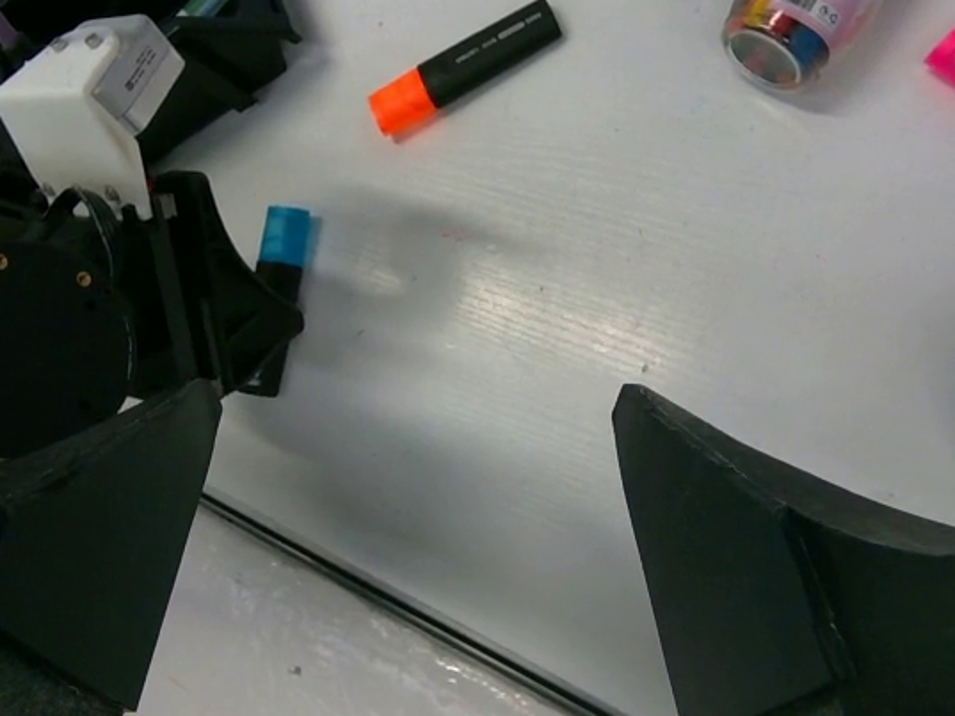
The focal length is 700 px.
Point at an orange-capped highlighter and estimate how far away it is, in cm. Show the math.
Pixel: (491, 50)
Edge pixels: (377, 121), (551, 14)
Size in the image = √((551 − 377)² + (121 − 14)²) = 204 px
Actual size ≈ 10.2 cm
Distance = focal length × actual size / size in the image = 700 × 10.2 / 204 = 35.0 cm
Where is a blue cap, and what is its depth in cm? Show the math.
Pixel: (287, 222)
Edge pixels: (282, 263), (289, 208)
Size in the image = √((289 − 282)² + (263 − 208)²) = 55 px
Actual size ≈ 3.1 cm
Distance = focal length × actual size / size in the image = 700 × 3.1 / 55 = 39.5 cm
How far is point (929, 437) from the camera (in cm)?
25.4
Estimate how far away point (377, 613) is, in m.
0.328
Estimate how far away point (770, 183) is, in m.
0.293
